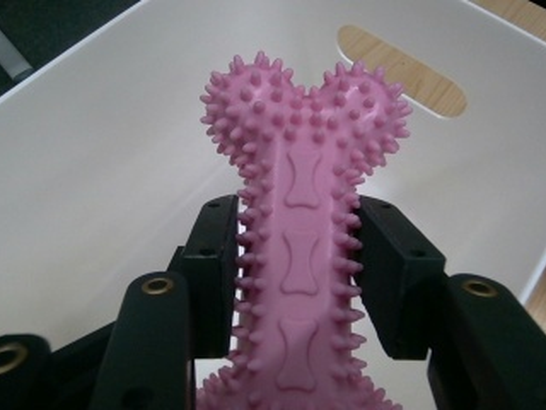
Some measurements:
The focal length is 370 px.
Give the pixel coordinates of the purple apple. I don't see any purple apple in this image.
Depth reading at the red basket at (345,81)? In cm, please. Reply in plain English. I can't see the red basket here.
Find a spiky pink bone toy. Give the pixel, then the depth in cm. (299,222), 7.8cm
